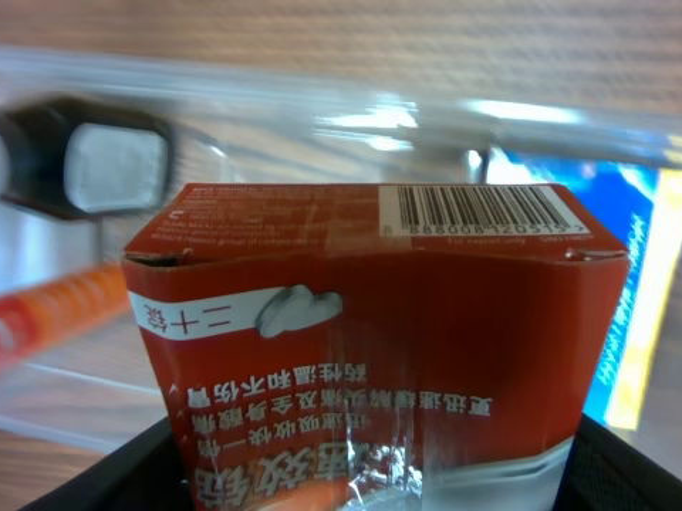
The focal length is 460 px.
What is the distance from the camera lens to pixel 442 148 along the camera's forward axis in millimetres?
223

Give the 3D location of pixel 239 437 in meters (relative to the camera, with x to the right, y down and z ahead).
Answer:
(-0.016, 0.029, 0.074)

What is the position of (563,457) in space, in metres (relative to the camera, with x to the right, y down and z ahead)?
(0.037, 0.034, 0.074)

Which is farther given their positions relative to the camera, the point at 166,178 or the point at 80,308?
the point at 166,178

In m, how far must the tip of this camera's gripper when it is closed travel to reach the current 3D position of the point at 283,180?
0.169

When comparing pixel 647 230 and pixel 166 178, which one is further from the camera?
pixel 166 178

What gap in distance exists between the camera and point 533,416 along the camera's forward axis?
0.231 ft

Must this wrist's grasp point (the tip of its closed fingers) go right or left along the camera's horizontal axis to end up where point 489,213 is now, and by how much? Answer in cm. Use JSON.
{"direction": "right", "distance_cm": 1.7}

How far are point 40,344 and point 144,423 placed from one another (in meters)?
0.108

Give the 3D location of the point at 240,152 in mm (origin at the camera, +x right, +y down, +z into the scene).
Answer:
(-52, -54, 244)

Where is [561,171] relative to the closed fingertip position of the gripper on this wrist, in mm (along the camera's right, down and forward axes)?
(83, -69, 85)

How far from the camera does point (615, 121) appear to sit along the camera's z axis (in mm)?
204

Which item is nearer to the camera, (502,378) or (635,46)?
(502,378)

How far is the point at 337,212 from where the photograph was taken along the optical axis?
0.074 meters

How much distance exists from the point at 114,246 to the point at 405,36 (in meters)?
0.195

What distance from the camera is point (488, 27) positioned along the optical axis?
209mm

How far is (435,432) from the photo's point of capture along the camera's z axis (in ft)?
0.243

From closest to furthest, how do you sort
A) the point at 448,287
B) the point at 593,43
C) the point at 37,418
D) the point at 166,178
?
the point at 448,287, the point at 593,43, the point at 166,178, the point at 37,418

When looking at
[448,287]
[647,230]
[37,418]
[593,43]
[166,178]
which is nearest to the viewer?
[448,287]

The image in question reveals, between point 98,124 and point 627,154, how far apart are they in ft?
0.771

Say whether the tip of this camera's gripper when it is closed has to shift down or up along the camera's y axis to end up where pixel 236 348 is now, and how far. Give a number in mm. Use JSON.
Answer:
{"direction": "up", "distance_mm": 21}

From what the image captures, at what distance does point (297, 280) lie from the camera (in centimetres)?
6.4

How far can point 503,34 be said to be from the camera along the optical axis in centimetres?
20.8

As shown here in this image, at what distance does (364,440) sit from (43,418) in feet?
0.999

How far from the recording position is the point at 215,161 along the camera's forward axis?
0.248 m

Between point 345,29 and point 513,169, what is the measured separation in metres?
0.108

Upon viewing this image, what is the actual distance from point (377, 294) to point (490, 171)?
0.141 metres
